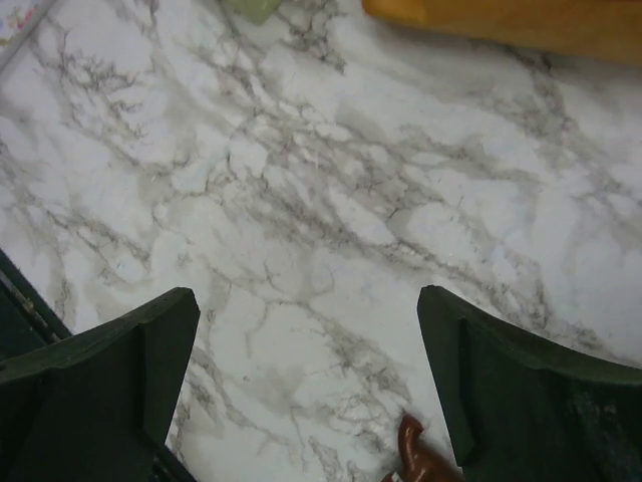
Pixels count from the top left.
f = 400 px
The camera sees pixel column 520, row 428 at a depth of 76 mm.
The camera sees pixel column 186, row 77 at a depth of 391 mm.
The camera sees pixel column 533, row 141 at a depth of 345 mm.
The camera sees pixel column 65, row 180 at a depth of 407 mm.
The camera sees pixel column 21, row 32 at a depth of 413 mm.
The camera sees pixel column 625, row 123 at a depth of 335 mm.
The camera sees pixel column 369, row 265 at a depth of 362 mm.
